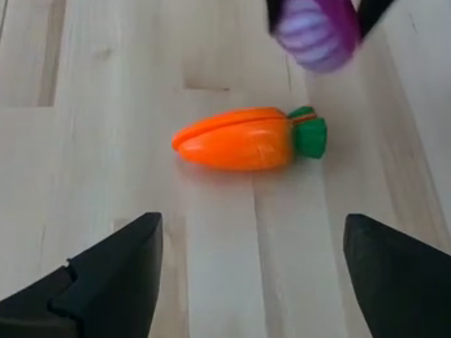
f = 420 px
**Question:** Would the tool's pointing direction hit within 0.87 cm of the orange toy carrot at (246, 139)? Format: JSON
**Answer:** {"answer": false}

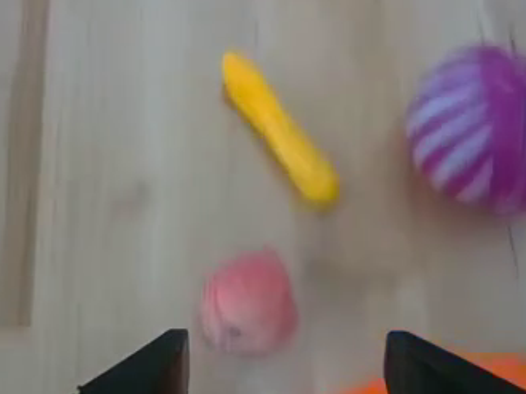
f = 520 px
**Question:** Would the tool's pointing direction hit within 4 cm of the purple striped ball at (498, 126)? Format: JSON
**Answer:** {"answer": false}

